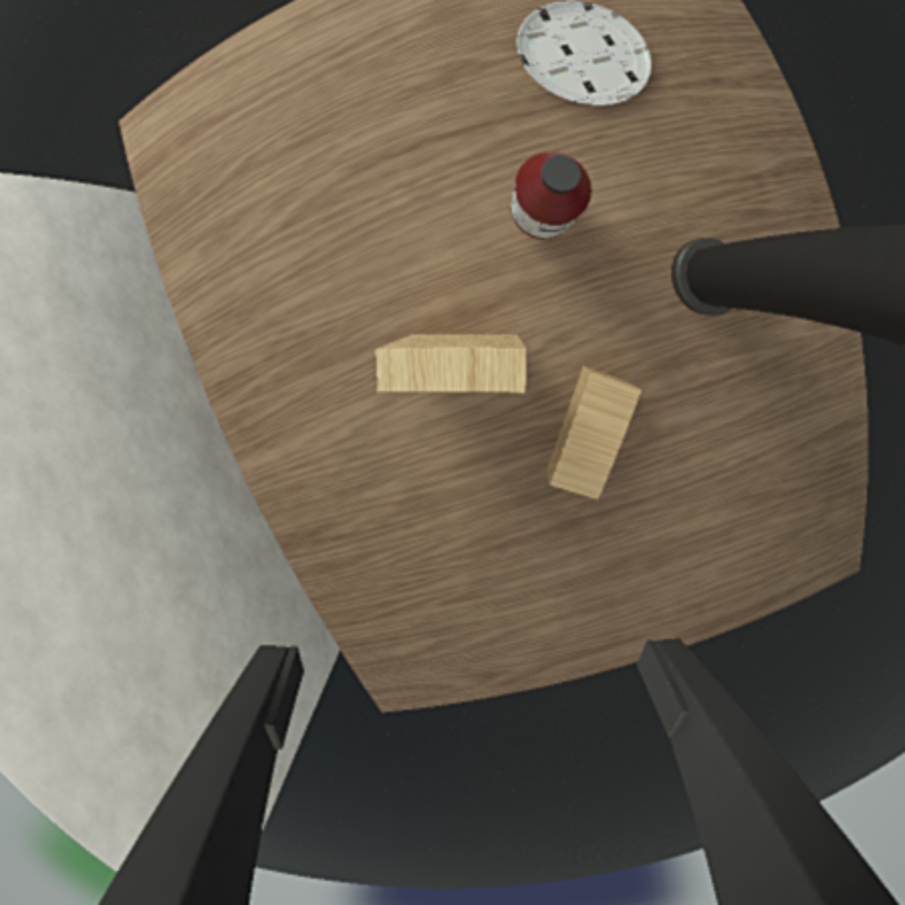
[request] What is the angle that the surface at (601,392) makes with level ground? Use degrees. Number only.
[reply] 0
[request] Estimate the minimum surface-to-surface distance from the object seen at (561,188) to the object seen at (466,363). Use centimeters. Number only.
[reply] 11
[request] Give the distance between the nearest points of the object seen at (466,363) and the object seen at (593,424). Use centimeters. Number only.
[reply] 7
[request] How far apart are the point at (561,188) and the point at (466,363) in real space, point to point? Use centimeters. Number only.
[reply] 16
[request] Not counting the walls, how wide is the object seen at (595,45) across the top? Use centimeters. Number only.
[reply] 15
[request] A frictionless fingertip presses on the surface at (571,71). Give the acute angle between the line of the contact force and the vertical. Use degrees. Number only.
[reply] 0
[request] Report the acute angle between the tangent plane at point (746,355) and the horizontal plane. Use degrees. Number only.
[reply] 0
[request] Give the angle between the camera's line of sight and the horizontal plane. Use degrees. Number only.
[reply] 71
